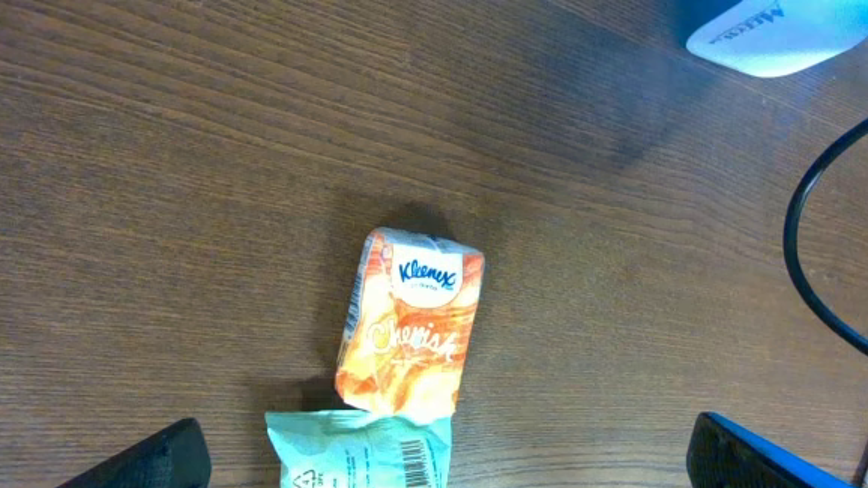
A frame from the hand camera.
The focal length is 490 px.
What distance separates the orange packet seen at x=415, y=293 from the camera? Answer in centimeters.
20.8
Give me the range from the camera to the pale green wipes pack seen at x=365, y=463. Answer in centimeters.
20.3
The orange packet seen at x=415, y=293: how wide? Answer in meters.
0.053
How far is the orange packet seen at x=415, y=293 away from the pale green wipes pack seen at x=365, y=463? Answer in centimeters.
7.4
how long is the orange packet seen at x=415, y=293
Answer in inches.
3.1
